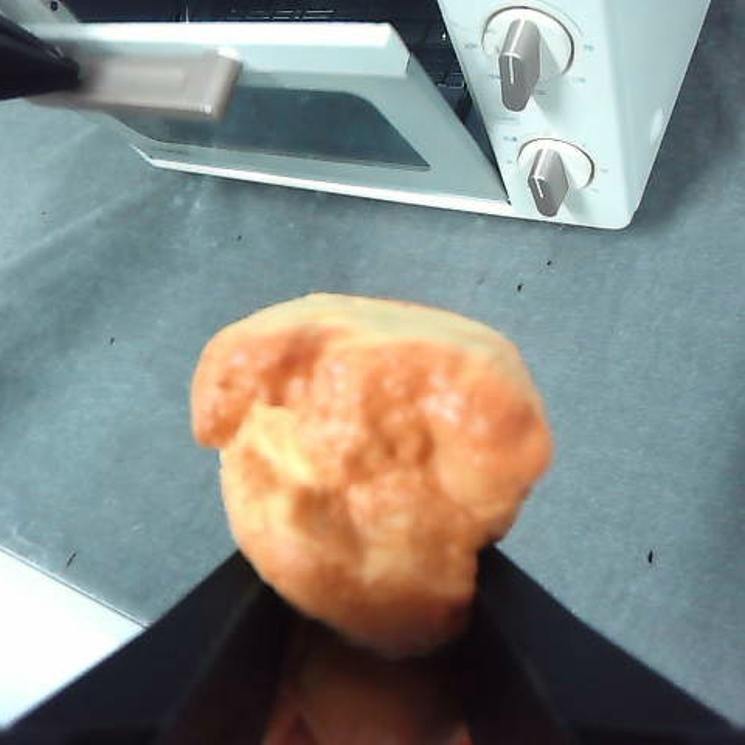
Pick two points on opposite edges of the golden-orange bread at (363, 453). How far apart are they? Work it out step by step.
Real size ≈ 4.6 cm
Endpoints: (199, 364), (505, 530)
Size in pixels = √((505 − 199)² + (530 − 364)²) = 348 px
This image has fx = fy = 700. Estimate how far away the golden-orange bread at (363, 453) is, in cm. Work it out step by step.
Depth = focal length × real size ÷ size in pixels = 700 × 4.6 ÷ 348 = 9.3 cm
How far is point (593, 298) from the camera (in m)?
0.391
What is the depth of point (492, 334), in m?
0.102
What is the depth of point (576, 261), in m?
0.403
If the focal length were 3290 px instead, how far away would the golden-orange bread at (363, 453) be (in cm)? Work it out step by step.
Depth = focal length × real size ÷ size in pixels = 3290 × 4.6 ÷ 348 = 43.5 cm
